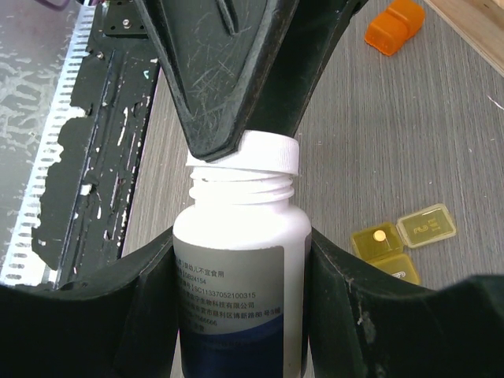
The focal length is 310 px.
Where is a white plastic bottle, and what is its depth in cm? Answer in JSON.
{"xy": [242, 240], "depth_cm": 9.2}
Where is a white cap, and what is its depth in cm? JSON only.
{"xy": [263, 151], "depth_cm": 9.4}
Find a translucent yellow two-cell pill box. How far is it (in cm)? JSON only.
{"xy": [379, 244], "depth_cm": 26.9}
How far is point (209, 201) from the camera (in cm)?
9.9
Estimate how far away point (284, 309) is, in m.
0.099
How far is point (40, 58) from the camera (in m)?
0.403
